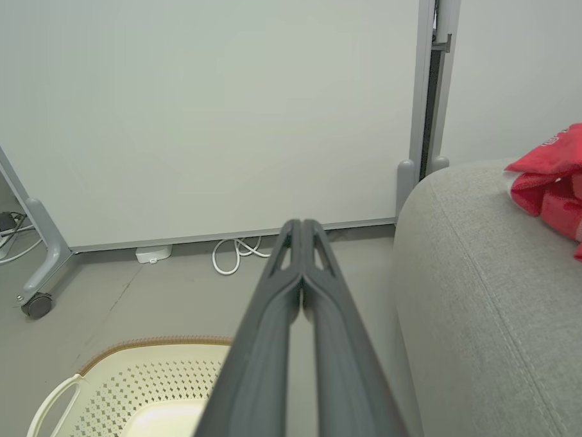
(1) Let me know whether point (24, 205) is farther from the camera than 30 centimetres.
Solution: yes
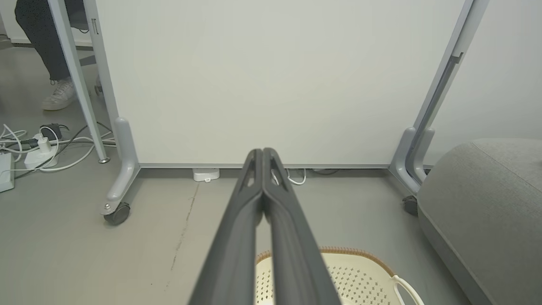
(2) Let me know whether point (187, 61) is farther from the camera than 30 centimetres.
Solution: yes
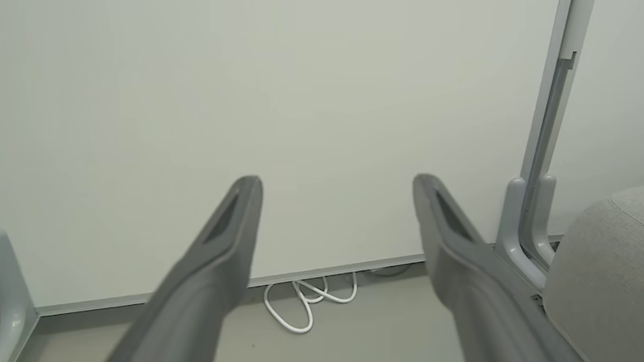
(3) Let me know whether point (59, 245) is farther from the camera than 40 centimetres.
Solution: yes
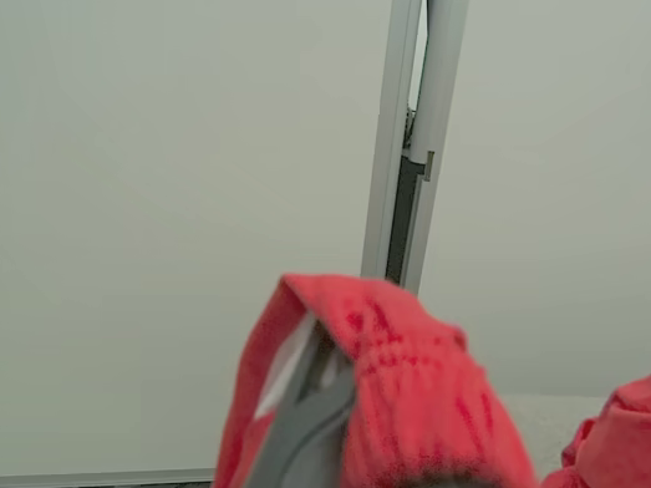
(4) Let me know whether point (542, 389) is farther from the camera than 40 centimetres.
Solution: yes
